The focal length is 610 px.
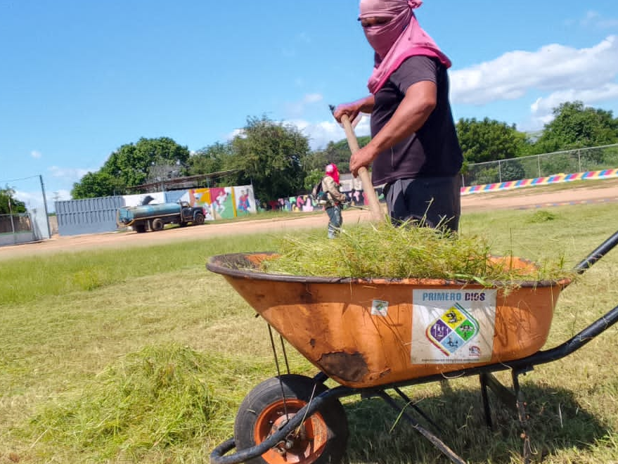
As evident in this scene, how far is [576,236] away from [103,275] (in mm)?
7787

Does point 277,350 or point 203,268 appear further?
point 203,268

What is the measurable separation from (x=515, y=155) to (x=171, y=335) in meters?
57.2

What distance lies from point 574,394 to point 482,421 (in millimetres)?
602

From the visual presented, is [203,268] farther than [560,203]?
No

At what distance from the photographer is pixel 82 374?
4396mm

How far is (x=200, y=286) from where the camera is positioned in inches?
340

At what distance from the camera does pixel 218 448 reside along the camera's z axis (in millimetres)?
2568

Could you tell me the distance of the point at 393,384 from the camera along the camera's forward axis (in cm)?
236

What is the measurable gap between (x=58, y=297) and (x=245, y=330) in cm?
456

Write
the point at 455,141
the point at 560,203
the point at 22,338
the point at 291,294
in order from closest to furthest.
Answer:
the point at 291,294 < the point at 455,141 < the point at 22,338 < the point at 560,203

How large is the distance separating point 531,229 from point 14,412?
9.58 meters

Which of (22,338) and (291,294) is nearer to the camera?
(291,294)

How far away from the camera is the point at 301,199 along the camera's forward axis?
49865 mm

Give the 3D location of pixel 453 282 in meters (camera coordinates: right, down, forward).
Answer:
(0.52, 0.18, 2.15)

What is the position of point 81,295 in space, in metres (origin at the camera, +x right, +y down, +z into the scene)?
(-3.30, 0.93, 8.83)

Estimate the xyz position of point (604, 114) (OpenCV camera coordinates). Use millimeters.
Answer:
(29030, -11455, 60368)

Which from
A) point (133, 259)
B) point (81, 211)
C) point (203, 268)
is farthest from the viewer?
point (81, 211)

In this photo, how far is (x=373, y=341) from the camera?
7.20ft

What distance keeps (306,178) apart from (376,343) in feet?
177

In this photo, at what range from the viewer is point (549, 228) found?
11050mm

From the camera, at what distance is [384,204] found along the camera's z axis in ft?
10.7

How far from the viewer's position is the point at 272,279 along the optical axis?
7.00 ft
